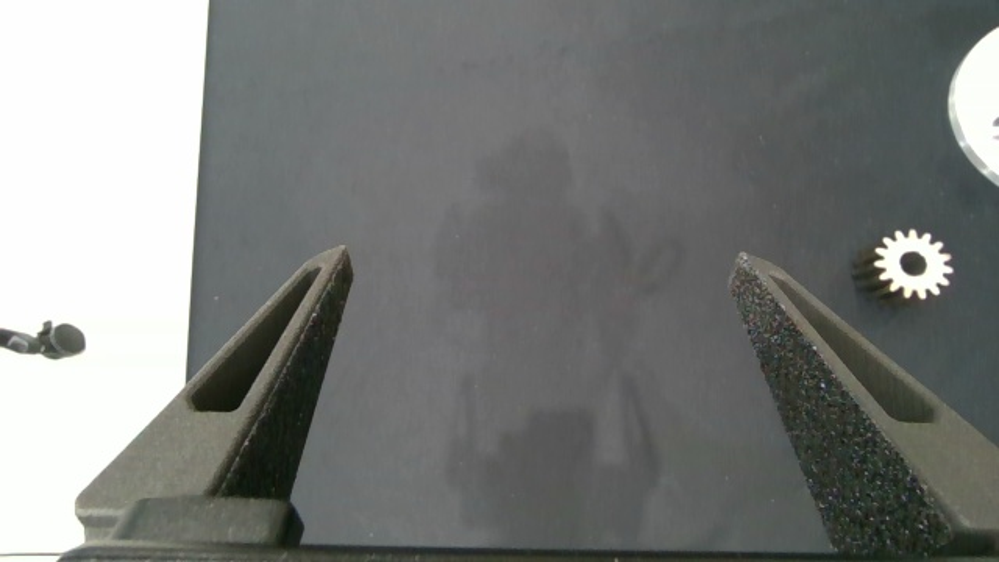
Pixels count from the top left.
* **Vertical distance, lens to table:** 13.3in
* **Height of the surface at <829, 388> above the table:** 9.6in
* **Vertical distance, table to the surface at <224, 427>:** 10.5in
